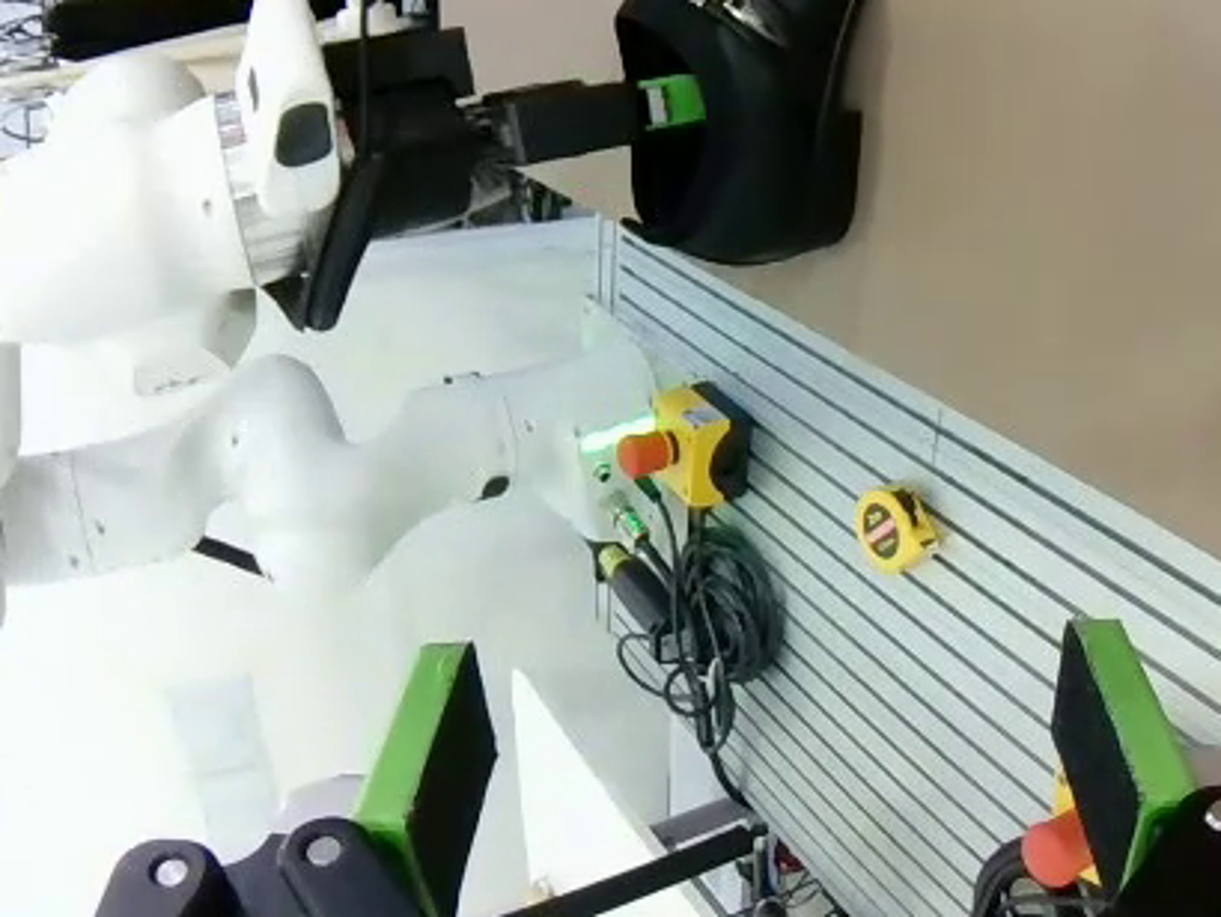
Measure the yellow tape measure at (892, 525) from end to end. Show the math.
Actual size ≈ 5.7 cm
Endpoints: (875, 492), (913, 566)
Size in the image = √((913 − 875)² + (566 − 492)²) = 83 px
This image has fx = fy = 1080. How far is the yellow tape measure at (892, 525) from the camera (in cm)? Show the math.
Distance from the camera = focal length × actual size / size in the image = 1080 × 5.7 / 83 = 74.2 cm
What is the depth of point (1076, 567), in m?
0.615
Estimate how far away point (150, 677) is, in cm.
151.0
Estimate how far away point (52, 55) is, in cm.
156.2
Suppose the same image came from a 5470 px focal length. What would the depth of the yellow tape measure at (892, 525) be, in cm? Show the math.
Distance from the camera = focal length × actual size / size in the image = 5470 × 5.7 / 83 = 375.7 cm
